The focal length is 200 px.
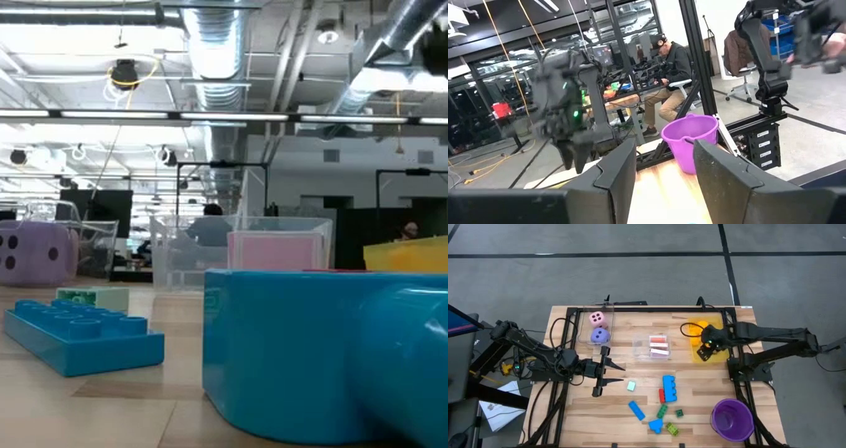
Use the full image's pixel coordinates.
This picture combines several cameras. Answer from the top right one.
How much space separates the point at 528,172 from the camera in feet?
9.58

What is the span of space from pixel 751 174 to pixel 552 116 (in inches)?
15.80

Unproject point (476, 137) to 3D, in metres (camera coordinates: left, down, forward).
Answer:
(3.855, 0.523, 4.475)

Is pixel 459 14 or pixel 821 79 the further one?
pixel 459 14

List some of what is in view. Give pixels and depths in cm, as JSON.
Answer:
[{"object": "person", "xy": [672, 68], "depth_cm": 228.8}]

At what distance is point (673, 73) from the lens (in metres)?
2.31

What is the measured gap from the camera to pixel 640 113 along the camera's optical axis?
3.00 meters

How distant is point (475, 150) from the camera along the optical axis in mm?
4637

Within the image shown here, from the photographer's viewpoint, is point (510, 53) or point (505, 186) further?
point (510, 53)

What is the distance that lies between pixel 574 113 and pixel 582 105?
0.03 meters

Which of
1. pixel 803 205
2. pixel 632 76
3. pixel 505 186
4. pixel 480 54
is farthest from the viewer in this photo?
pixel 480 54

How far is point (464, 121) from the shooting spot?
14.249 feet

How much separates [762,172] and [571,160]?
0.49 m

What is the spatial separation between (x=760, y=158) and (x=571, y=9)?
14.408ft

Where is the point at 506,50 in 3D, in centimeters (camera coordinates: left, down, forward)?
(287.6, -128.5, 404.6)

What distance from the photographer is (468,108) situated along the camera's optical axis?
14.119 ft

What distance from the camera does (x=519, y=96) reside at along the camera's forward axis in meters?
4.33

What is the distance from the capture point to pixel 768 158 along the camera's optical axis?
2.468 feet
